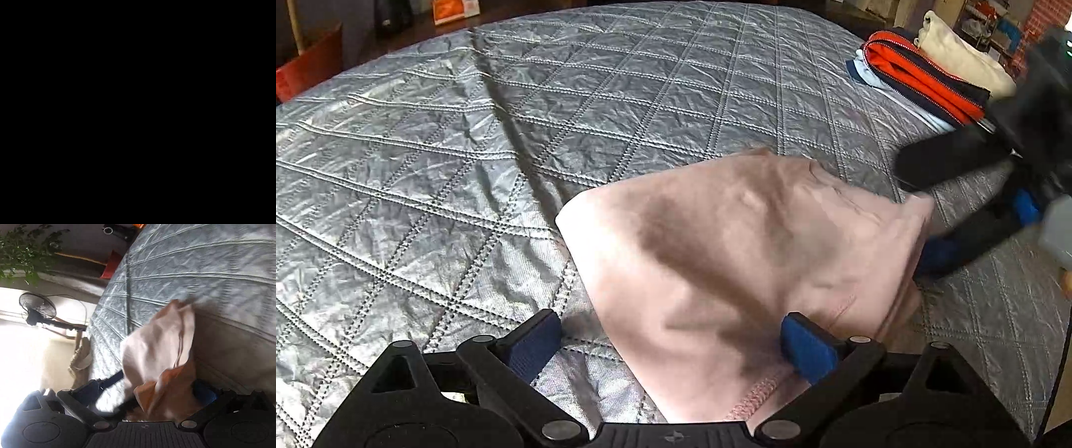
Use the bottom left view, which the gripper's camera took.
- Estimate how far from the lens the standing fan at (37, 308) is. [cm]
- roughly 112.9cm
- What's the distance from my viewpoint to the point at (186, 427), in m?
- roughly 0.053m
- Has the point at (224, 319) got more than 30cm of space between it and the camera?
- no
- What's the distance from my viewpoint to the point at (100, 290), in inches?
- roughly 50.9in
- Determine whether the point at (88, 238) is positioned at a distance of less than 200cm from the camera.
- yes
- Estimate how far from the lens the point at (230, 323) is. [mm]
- roughly 120mm
